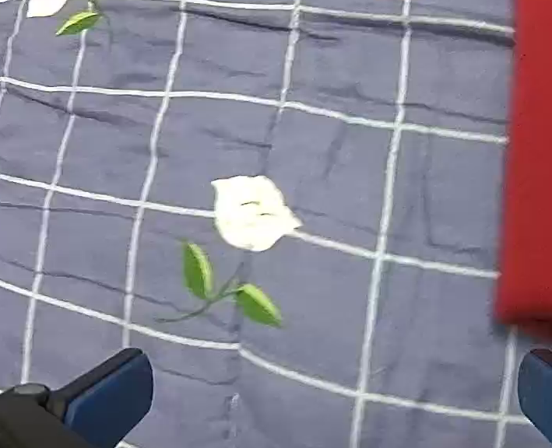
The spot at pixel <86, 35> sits 350 millimetres from the camera.
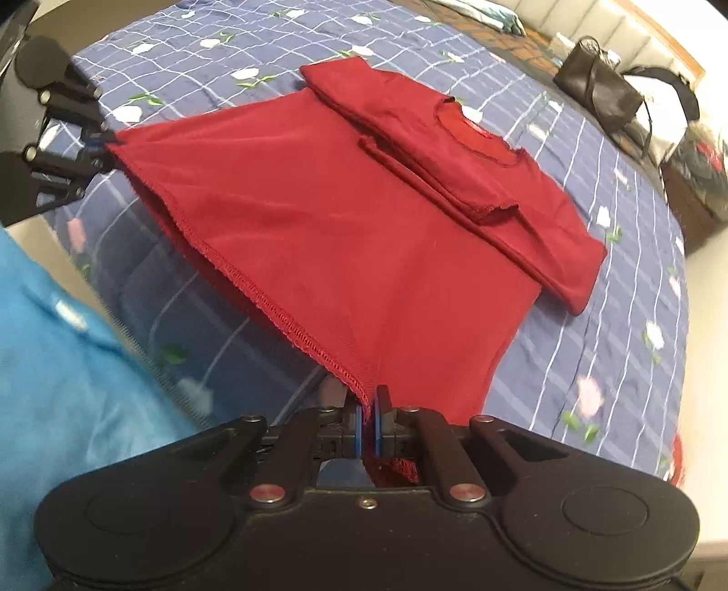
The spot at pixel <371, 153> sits 359 millimetres from the camera.
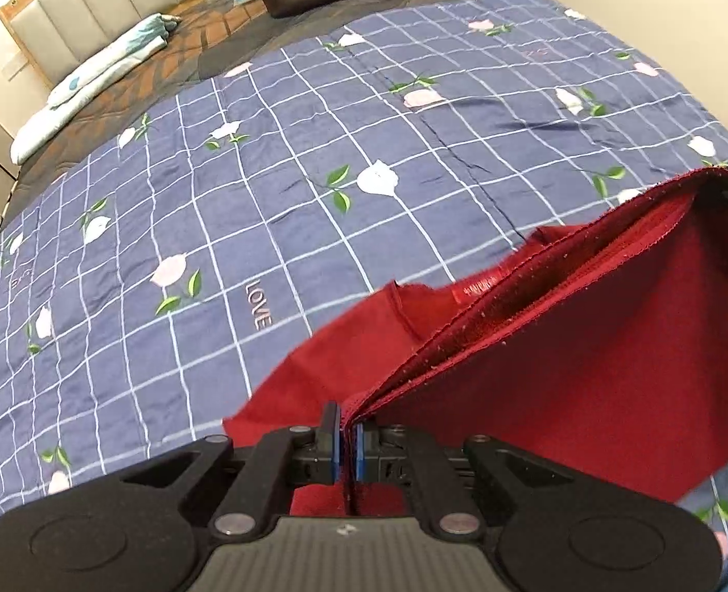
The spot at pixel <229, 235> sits 409 millimetres from the camera.
